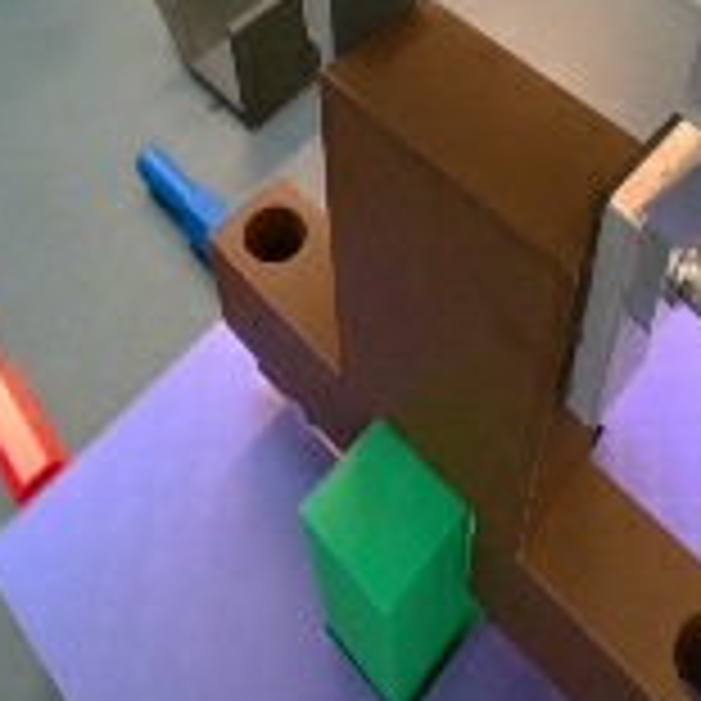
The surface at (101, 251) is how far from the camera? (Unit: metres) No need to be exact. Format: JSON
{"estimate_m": 0.38}

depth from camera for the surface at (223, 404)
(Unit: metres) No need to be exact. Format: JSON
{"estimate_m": 0.26}

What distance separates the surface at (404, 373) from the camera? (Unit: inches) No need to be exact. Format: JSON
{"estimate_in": 7}

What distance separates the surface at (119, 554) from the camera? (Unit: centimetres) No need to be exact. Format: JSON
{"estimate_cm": 24}

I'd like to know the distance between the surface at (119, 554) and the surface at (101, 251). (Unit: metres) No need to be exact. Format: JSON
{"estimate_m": 0.18}

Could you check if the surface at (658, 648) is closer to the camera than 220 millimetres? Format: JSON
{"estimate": true}

